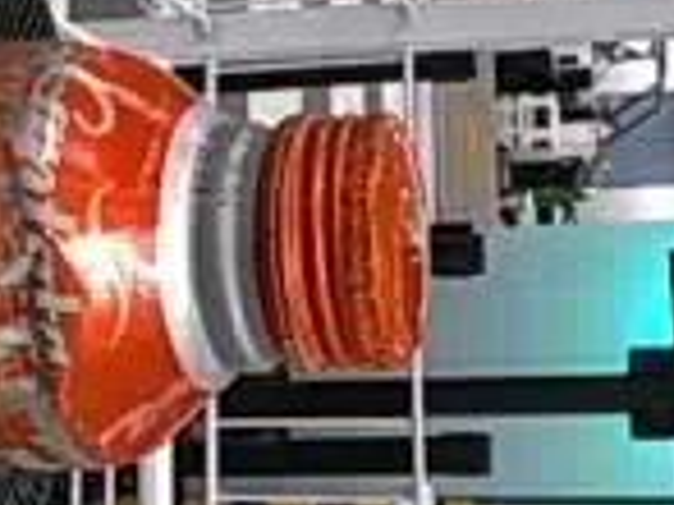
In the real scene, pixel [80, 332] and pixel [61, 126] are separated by 0.027 m, point to point.
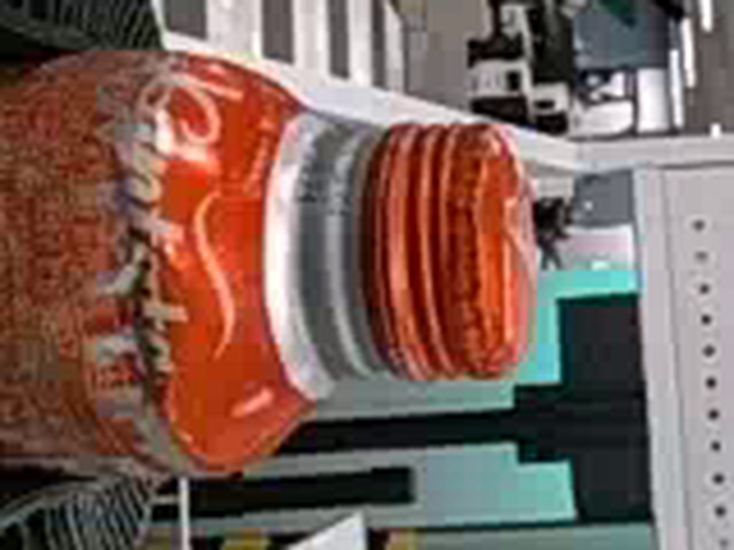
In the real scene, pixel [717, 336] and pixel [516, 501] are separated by 1.728 m, point to point.
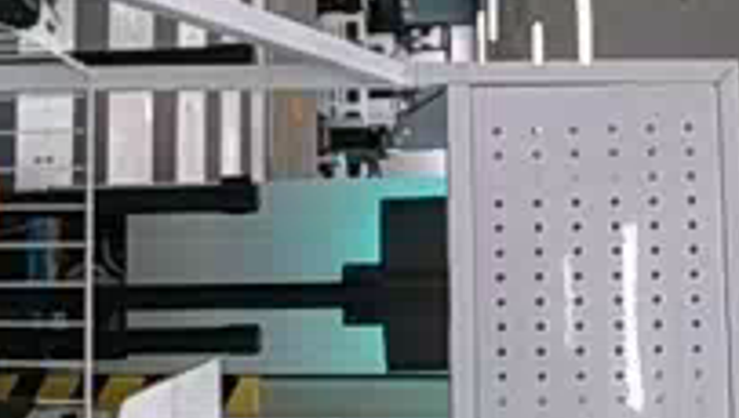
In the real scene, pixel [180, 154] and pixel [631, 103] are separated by 3.630 m, point to point.
